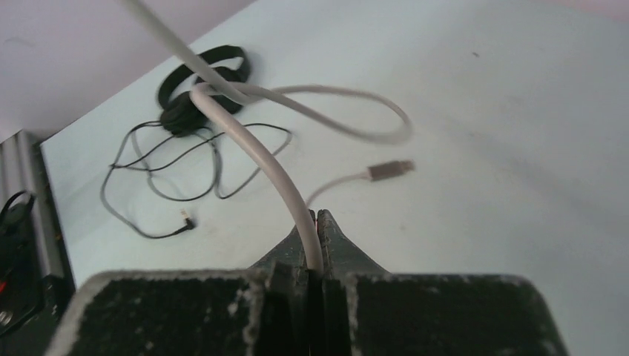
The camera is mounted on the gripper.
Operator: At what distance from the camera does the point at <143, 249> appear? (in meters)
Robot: 0.380
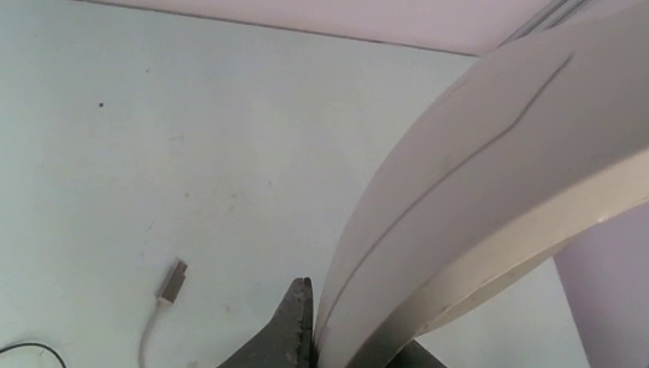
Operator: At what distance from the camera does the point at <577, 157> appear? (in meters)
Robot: 0.062
